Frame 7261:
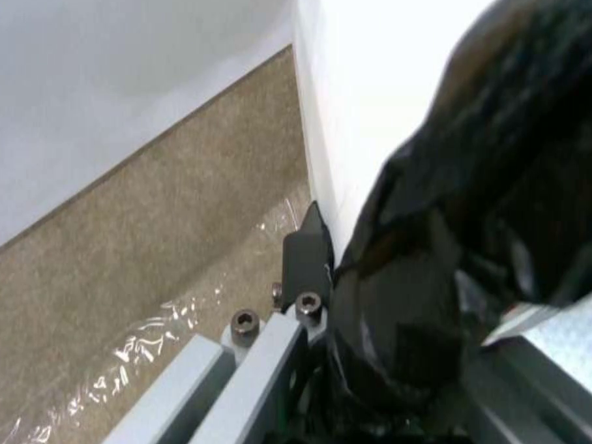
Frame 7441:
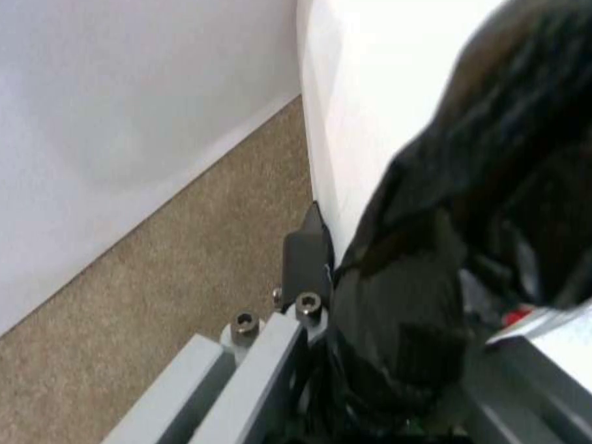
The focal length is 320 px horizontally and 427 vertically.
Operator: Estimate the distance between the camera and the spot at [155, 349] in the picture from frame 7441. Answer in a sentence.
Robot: The camera is 12.9 inches from the spot at [155, 349] in the picture from frame 7441.
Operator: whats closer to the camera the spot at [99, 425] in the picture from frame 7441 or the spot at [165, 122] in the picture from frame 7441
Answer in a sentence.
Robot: It's the spot at [165, 122] in the picture from frame 7441.
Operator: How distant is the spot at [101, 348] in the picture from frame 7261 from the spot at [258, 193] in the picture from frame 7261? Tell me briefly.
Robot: Roughly 9.2 inches in a straight line.
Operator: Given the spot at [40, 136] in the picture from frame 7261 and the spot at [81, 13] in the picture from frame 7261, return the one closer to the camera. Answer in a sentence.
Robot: I'd say the spot at [81, 13] in the picture from frame 7261.
